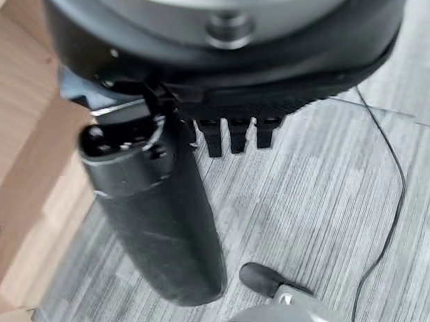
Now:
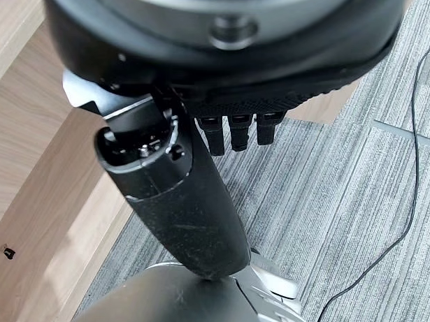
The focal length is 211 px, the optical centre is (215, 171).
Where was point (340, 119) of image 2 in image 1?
hidden
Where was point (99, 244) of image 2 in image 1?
[68, 215]
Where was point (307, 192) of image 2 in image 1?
[245, 163]
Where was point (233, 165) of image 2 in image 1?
hidden
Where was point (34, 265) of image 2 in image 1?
[16, 236]
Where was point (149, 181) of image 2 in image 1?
on the gripper
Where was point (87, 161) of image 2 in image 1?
[60, 147]
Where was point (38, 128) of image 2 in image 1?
[18, 121]
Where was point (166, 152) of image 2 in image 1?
moved
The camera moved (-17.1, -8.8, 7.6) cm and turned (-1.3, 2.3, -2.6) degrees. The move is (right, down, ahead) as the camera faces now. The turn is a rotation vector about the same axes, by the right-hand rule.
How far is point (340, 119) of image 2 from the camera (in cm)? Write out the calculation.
Match in image 1: hidden, so can't triangulate
Depth by eye: about 57.3 cm
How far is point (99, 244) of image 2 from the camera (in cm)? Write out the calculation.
Match in image 1: (68, 215)
Lens distortion: small
Corrected for the turn = (68, 215) rotated by (1.3, -2.3, 2.6) degrees = (54, 204)
Parallax in x = 54 - 99 = -45 px
Pixels from centre = 54 - 215 = -161 px
Depth = (focal length * move right - pixels from centre * move ahead) / parallax = (211 * (-17.1) - (-161) * 7.6) / (-45) = (-3608.1 - (-1223.6)) / (-45) = -2384.5 / (-45) = 53.0 cm
